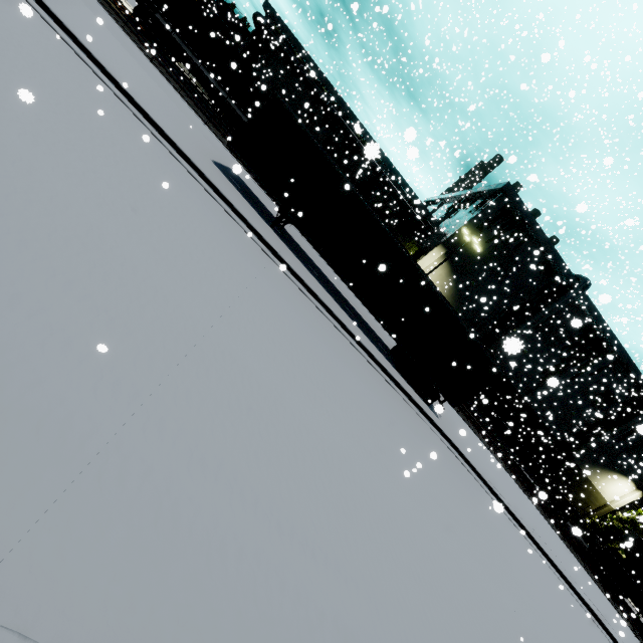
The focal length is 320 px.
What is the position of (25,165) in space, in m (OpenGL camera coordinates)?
(-4.26, 2.25, -4.62)

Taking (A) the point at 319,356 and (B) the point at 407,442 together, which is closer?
(A) the point at 319,356

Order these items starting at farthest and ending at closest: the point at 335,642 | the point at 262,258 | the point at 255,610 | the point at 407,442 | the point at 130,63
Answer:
the point at 130,63, the point at 262,258, the point at 407,442, the point at 335,642, the point at 255,610

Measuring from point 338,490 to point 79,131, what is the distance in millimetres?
8642

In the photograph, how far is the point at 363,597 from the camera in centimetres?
431

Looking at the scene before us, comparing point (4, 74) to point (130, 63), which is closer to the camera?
point (4, 74)

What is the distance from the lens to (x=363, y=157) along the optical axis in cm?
3809

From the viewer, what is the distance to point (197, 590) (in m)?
2.81

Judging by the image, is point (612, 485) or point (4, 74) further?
point (612, 485)

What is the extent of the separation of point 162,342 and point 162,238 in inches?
113

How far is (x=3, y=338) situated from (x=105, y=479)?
1586mm

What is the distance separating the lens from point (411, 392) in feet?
47.5

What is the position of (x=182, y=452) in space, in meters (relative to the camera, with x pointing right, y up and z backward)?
(-1.55, -1.46, -3.58)

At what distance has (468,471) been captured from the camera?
47.1 ft

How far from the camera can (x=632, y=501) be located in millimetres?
38156

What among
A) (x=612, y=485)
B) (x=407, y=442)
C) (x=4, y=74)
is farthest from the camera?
(x=612, y=485)

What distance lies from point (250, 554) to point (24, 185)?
5494 millimetres

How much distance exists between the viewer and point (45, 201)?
14.7ft

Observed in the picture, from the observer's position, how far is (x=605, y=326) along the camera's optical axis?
32750 millimetres

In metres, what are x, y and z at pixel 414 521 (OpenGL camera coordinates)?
(2.01, -4.34, -6.96)

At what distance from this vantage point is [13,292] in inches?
128

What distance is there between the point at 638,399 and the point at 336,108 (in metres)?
47.8

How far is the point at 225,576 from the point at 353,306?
14600mm
